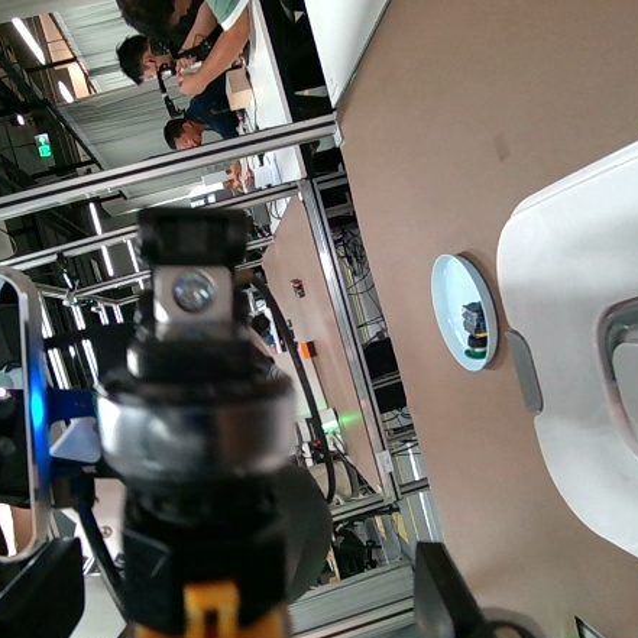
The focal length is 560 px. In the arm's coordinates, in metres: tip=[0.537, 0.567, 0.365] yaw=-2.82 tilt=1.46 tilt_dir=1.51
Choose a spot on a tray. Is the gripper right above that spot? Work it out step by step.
Tray: pixel (635, 261)
Going straight down, the gripper lands: right of the picture
Gap right in the picture ≈ -0.071 m
Gap up in the picture ≈ -0.074 m
Picture right, in the arm's axes = (cos(yaw), sin(yaw)) = (cos(-2.82), sin(-2.82)) = (-0.949, -0.316)
Picture up, in the arm's axes = (-sin(yaw), cos(yaw)) = (0.316, -0.949)
Move = gap right · picture right + gap up · picture up = -0.071 · (-0.949, -0.316) + (-0.074) · (0.316, -0.949) = (0.044, 0.093) m
New position = tip + move = (0.537, 0.567) + (0.044, 0.093) = (0.581, 0.660) m
Distance to move = √(0.044² + 0.093²) = 0.103 m
Lined up (within 0.02 m)? 0.103 ≥ 0.02, so no
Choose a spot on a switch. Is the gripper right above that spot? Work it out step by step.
Switch: pixel (204, 580)
Going straight down, the gripper lands: right of the picture
Gap right in the picture ≈ 0.007 m, ignoring height (the point only appears left of the landing spot because of the viewpoint)
Gap up in the picture ≈ -0.050 m
Picture right, in the arm's axes = (cos(yaw), sin(yaw)) = (cos(-2.82), sin(-2.82)) = (-0.949, -0.316)
Picture up, in the arm's axes = (-sin(yaw), cos(yaw)) = (0.316, -0.949)
Move = gap right · picture right + gap up · picture up = 0.007 · (-0.949, -0.316) + (-0.050) · (0.316, -0.949) = (-0.022, 0.045) m
New position = tip + move = (0.537, 0.567) + (-0.022, 0.045) = (0.515, 0.612) m
Distance to move = √((-0.022)² + 0.045²) = 0.050 m
Lined up (within 0.02 m)? 0.050 ≥ 0.02, so no
